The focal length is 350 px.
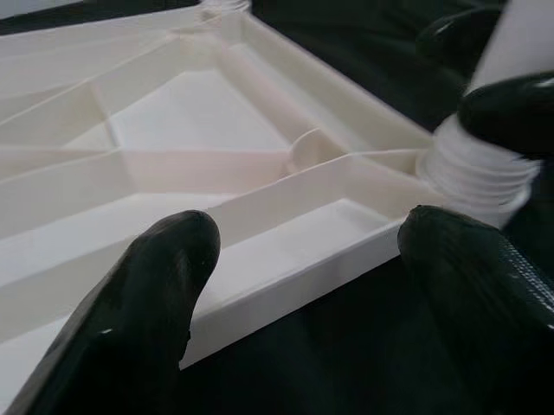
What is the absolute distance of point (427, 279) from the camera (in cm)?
8.4

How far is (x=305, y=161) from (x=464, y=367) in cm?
15.7

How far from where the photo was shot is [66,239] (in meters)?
0.185

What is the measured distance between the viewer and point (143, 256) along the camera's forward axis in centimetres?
7.0

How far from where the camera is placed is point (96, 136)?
0.820 ft

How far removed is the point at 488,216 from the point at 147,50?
10.95 inches

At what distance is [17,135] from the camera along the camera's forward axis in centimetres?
22.5

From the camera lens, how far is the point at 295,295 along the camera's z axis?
154 mm

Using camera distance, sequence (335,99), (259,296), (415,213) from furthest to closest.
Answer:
(335,99), (259,296), (415,213)

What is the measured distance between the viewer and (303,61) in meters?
0.286

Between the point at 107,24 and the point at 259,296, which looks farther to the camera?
the point at 107,24

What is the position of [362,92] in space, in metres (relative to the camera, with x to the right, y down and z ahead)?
(0.055, -0.076, 0.235)

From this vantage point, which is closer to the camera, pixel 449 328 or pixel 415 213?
pixel 449 328

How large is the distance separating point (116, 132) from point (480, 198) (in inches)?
9.04

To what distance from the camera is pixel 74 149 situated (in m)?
0.239

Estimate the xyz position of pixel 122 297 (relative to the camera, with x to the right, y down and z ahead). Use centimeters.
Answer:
(-2.7, 1.6, 6.1)

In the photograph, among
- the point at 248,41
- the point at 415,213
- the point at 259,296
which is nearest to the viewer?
the point at 415,213

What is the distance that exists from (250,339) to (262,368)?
0.046 ft

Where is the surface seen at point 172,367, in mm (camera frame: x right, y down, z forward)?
(-21, 32, 69)

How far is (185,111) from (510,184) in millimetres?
223

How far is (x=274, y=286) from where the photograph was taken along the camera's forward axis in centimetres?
13.8

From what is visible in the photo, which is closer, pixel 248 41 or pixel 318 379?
pixel 318 379

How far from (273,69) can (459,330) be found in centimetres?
29.5
